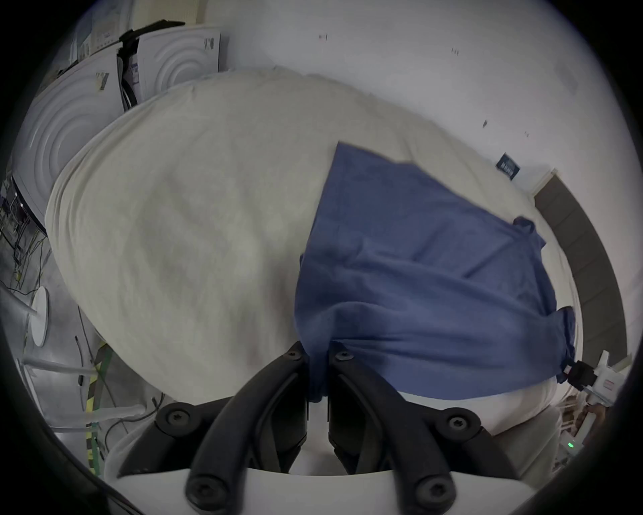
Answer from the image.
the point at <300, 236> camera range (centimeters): 16.5
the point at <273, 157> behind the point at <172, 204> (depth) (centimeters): 6.3
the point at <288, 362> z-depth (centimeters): 8.1
